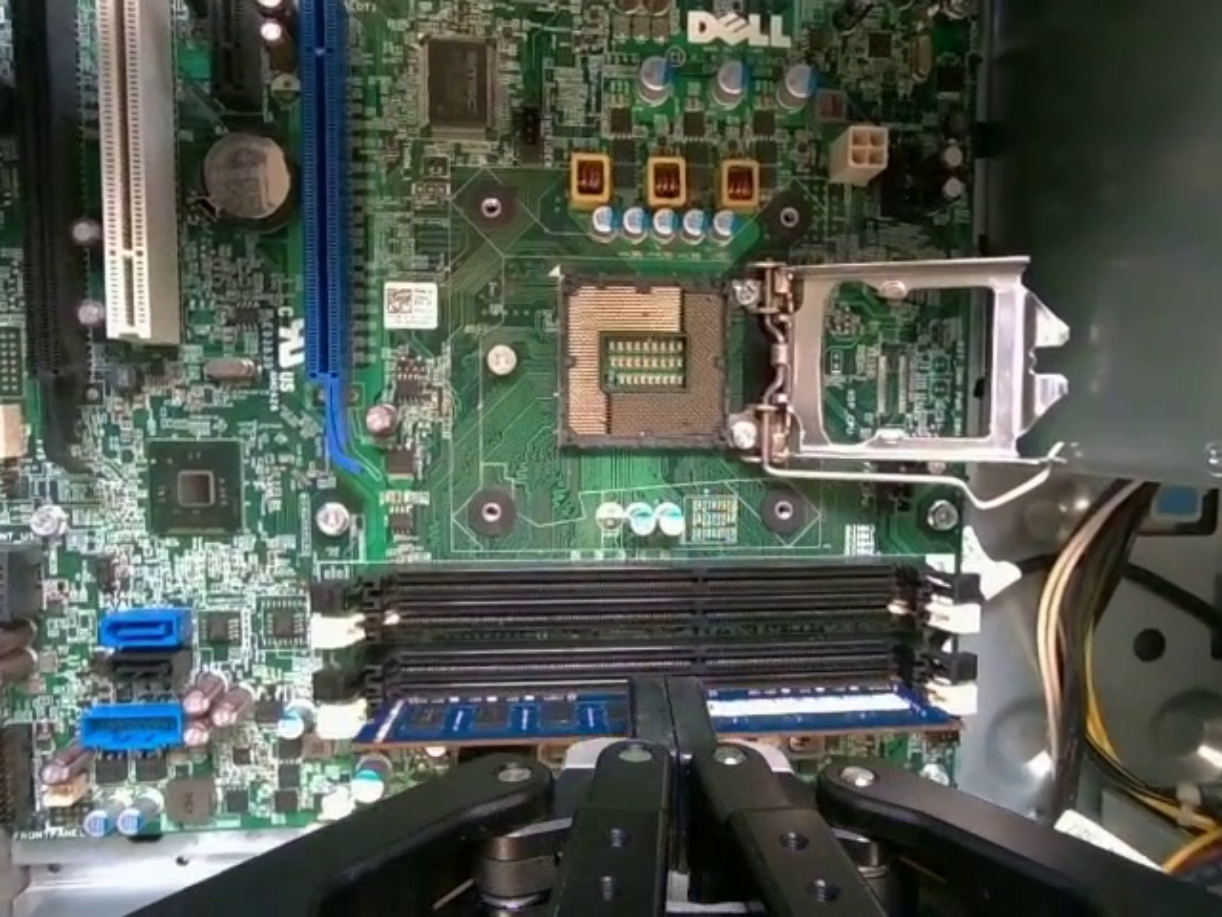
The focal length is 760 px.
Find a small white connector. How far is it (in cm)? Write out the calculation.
Pixel: (860, 151)
Endpoints: (858, 125), (858, 184)
Size in pixels = 184 - 125 = 59 px
Real size ≈ 1.4 cm
Distance = focal length · real size / size in pixels = 760 · 1.4 / 59 = 18.0 cm
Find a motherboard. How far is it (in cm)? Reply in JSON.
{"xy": [384, 287], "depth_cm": 18.3}
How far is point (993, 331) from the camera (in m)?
0.176
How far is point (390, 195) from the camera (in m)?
0.182
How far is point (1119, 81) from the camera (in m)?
0.157
